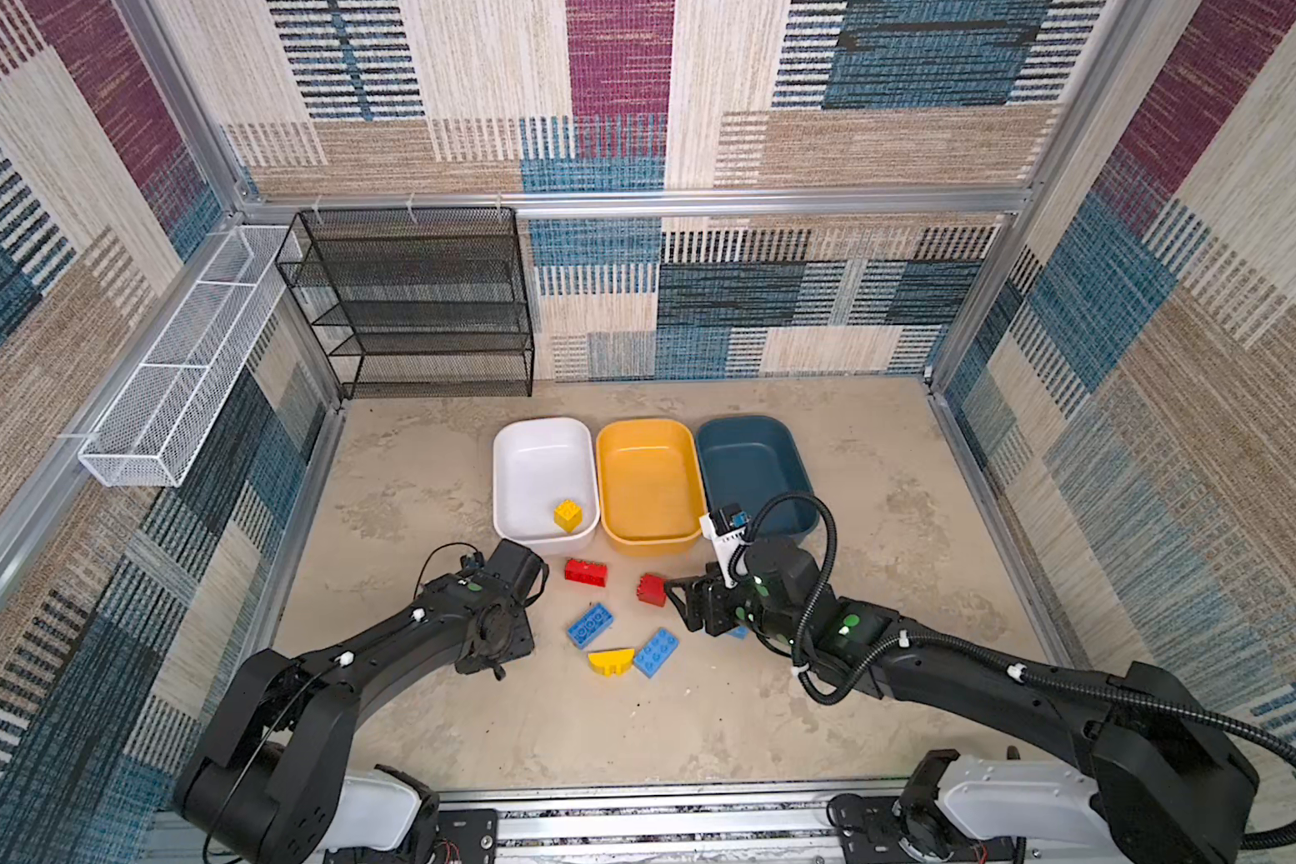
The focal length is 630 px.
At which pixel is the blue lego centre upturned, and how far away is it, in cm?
(592, 623), 90.8 cm
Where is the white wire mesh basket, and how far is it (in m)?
(246, 277), 0.912 m
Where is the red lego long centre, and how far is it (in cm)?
(575, 570), 95.4 cm
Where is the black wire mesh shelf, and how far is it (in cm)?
(402, 302), 112.2 cm
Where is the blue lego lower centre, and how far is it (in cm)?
(660, 647), 88.7 cm
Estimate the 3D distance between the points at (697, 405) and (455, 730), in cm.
69.0
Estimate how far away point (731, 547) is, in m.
0.743
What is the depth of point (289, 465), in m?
1.114
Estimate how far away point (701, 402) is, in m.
1.206
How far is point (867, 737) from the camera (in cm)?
82.6
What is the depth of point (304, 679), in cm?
46.9
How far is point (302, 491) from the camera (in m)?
1.142
